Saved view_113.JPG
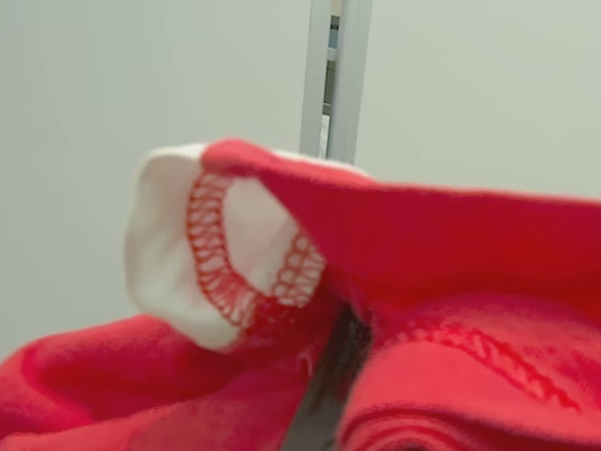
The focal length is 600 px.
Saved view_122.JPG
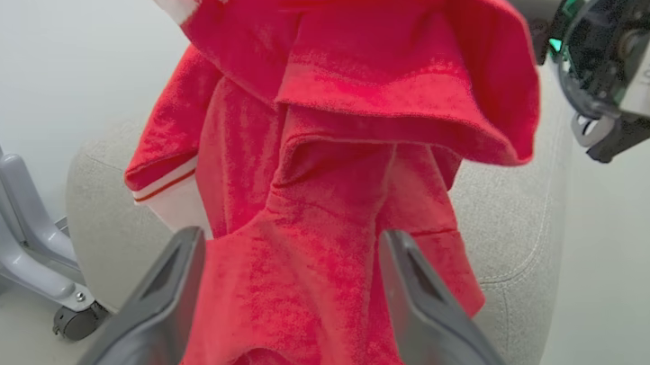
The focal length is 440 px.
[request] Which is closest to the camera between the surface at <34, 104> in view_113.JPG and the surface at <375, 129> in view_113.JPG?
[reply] The closer one is the surface at <34, 104> in view_113.JPG.
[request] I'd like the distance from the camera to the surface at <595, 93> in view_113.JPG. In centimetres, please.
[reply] I'd estimate 111.7 centimetres.
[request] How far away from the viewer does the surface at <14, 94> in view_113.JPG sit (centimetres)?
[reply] The surface at <14, 94> in view_113.JPG sits about 64.3 centimetres away.
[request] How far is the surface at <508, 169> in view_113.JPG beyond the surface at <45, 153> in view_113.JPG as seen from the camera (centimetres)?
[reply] Something like 36.6 centimetres.
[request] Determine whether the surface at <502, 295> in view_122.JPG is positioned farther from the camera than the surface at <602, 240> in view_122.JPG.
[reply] No
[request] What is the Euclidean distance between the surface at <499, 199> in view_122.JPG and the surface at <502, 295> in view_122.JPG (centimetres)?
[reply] They're about 9.8 centimetres apart.
